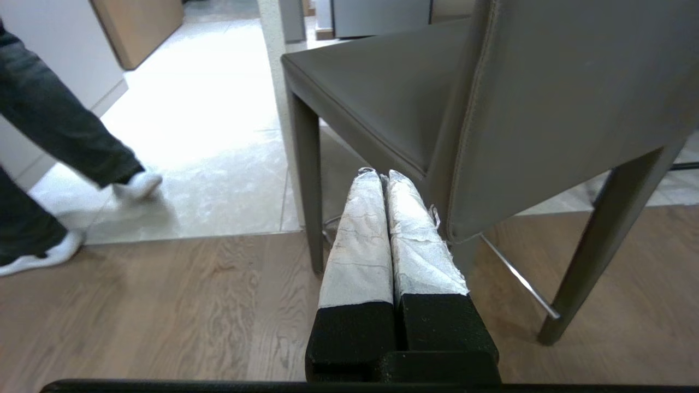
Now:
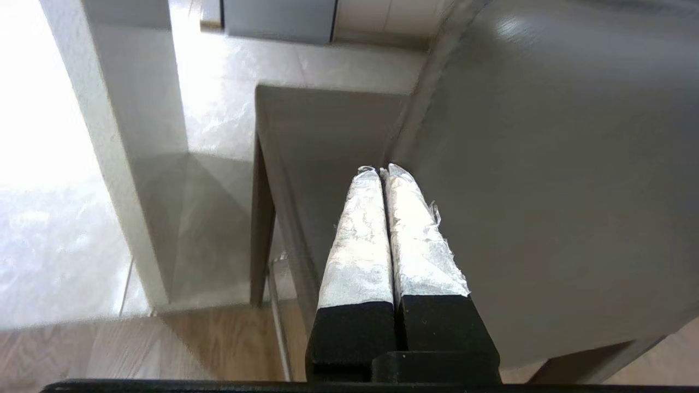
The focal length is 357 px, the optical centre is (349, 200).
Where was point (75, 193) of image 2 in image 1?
[242, 157]
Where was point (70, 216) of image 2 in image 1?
[241, 171]
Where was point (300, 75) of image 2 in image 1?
hidden
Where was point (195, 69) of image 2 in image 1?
hidden
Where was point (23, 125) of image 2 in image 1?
[206, 119]
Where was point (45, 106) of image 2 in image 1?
[217, 105]
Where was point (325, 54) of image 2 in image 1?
hidden
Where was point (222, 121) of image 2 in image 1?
hidden
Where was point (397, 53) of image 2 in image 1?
hidden
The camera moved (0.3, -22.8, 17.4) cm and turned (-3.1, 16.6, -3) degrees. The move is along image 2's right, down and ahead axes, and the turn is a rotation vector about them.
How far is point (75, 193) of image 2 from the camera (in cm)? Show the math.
In image 1: (242, 157)
Lens distortion: small
Corrected for the turn = (242, 157) rotated by (3.1, -16.6, 3) degrees = (116, 120)
Parallax in y = 120 - 193 = -73 px
Pixels from centre = 120 - 200 = -80 px
Depth = (focal length × move down - pixels from centre × move ahead) / parallax = (357 × (-22.8) - (-80) × 17.4) / (-73) = (-8139.6 - (-1392)) / (-73) = -6747.6 / (-73) = 92.4 cm
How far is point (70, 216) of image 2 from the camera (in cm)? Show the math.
In image 1: (241, 171)
Lens distortion: small
Corrected for the turn = (241, 171) rotated by (3.1, -16.6, 3) degrees = (115, 136)
Parallax in y = 136 - 216 = -80 px
Pixels from centre = 136 - 200 = -64 px
Depth = (focal length × move down - pixels from centre × move ahead) / parallax = (357 × (-22.8) - (-64) × 17.4) / (-80) = (-8139.6 - (-1113.6)) / (-80) = -7026 / (-80) = 87.8 cm
